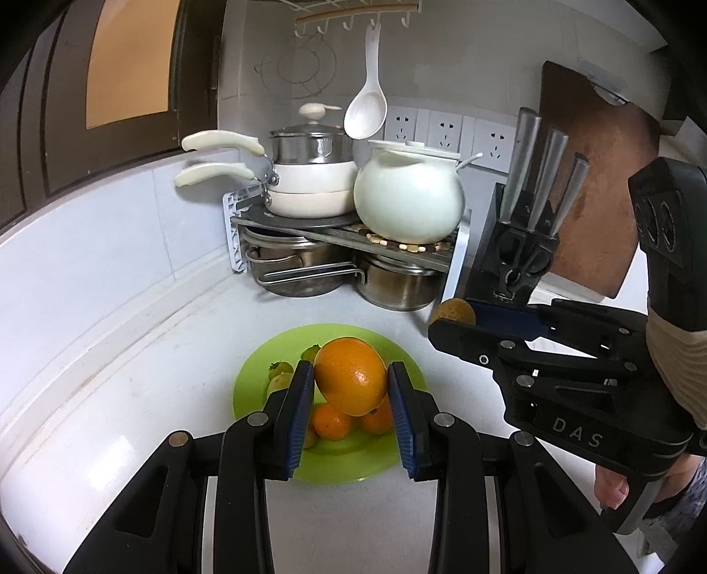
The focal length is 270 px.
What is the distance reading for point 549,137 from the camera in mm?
174

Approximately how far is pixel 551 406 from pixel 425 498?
0.685 ft

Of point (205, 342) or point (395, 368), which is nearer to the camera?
point (395, 368)

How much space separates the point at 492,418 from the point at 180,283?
509 millimetres

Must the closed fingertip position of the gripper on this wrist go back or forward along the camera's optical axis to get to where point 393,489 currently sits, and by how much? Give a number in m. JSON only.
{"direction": "forward", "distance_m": 0.081}

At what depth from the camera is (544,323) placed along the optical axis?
0.123 metres

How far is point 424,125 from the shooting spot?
0.406m

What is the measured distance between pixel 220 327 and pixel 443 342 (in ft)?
1.167

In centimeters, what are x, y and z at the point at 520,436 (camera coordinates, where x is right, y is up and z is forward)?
(5.3, -4.2, 6.5)

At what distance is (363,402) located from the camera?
0.359ft

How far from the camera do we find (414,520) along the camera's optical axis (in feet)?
0.602

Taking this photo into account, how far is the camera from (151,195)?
307 millimetres

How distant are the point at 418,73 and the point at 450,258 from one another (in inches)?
14.11

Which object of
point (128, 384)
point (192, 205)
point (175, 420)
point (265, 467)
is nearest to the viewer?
point (265, 467)

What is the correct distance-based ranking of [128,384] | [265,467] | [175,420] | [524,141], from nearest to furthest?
[265,467] → [524,141] → [175,420] → [128,384]

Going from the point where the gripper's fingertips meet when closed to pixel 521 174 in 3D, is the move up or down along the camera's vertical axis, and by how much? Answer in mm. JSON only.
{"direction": "up", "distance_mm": 164}

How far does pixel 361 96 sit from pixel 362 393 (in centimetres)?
42.6

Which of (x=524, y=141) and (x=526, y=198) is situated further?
(x=526, y=198)

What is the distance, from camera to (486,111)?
0.343 metres

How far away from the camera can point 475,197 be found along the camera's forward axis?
0.443m

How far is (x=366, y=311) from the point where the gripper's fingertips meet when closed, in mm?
314

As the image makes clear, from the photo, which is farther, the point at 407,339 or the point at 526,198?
the point at 407,339

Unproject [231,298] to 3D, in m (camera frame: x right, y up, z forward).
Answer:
(-0.211, 0.003, 0.448)

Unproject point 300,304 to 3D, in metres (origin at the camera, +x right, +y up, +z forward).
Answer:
(-0.083, -0.007, 0.448)

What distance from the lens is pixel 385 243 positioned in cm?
34.9

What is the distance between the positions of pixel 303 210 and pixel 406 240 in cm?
16.1

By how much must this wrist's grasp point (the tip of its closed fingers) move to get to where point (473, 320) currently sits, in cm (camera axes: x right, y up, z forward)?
(7.1, 2.3, 1.5)
